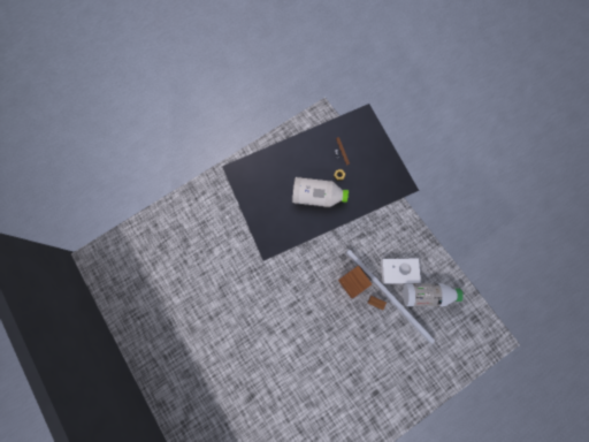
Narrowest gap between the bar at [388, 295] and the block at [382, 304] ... 1.1 centimeters
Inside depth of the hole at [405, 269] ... 1.5 centimeters
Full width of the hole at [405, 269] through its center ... 2.9 centimeters
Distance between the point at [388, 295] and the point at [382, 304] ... 2.6 centimeters
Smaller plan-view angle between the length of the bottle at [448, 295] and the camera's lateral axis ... 0 degrees
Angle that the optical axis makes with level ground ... 76 degrees
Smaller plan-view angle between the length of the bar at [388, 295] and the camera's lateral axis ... 49 degrees
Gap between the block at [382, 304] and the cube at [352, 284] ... 2.1 centimeters
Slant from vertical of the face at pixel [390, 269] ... 90 degrees
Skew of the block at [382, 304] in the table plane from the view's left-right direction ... 24 degrees
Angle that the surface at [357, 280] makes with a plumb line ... 90 degrees
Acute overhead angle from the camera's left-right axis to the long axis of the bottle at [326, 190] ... 7 degrees
